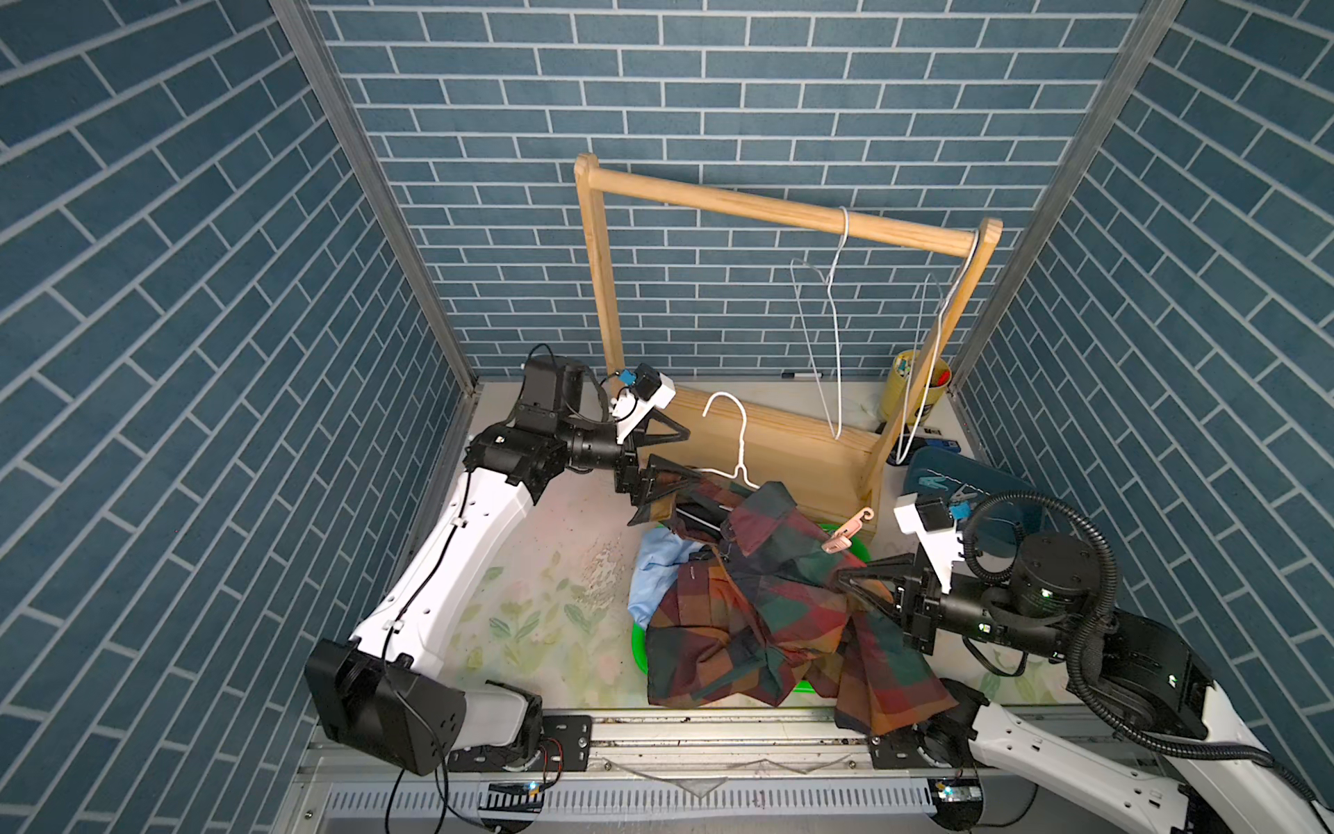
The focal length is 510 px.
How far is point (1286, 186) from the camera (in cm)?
57.6
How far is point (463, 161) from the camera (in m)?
0.880
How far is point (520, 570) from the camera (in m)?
0.944
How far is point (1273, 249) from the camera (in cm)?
58.4
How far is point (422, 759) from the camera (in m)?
0.415
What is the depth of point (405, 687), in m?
0.382
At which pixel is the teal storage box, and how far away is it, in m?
(1023, 499), 0.985 m
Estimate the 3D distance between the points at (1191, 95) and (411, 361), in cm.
132.1
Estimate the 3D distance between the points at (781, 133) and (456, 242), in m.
0.636
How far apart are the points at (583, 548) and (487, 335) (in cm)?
55.3
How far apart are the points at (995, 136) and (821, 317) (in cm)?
43.1
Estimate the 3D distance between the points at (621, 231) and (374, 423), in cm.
57.3
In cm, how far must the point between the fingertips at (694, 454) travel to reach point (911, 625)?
30.6
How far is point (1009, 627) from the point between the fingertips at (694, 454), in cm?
37.3
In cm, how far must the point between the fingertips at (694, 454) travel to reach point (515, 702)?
37.7
